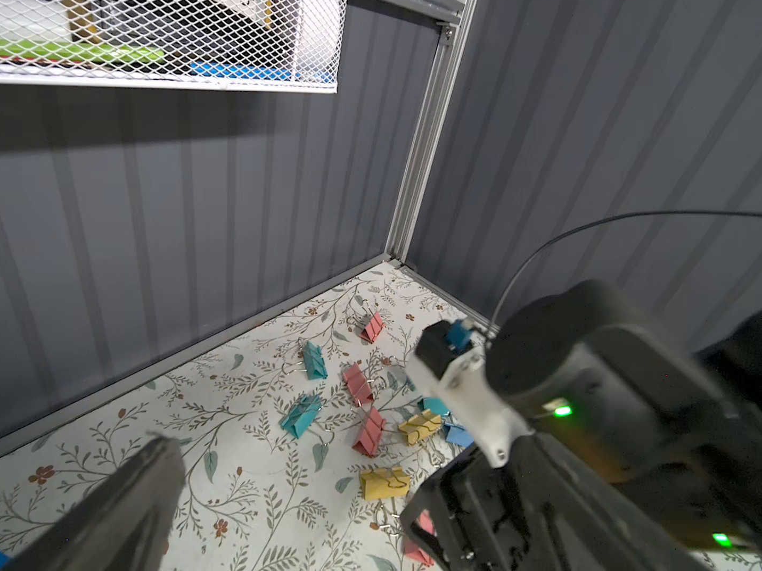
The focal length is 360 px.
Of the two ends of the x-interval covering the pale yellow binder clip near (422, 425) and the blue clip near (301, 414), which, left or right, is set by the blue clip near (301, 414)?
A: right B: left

B

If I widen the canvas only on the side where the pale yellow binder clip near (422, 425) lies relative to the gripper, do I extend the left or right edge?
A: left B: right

B

